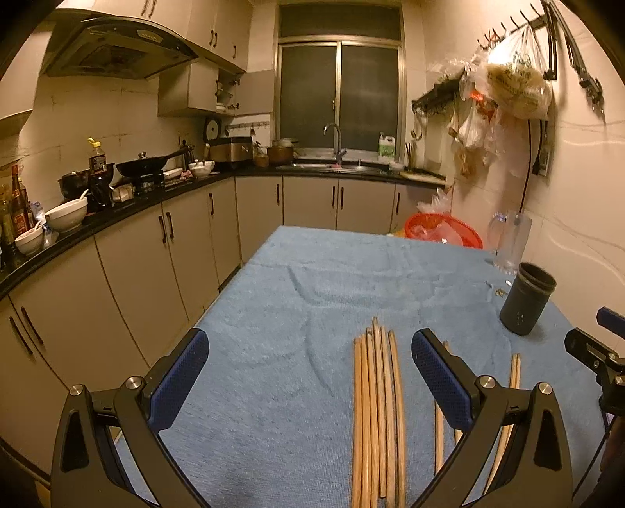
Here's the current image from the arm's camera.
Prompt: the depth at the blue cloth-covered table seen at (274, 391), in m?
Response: 0.215

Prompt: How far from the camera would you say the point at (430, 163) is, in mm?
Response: 1553

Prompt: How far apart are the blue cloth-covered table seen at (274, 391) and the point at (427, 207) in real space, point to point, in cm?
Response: 132.1

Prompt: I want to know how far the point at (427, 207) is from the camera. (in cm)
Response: 124.4

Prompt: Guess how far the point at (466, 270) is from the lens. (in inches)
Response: 18.2

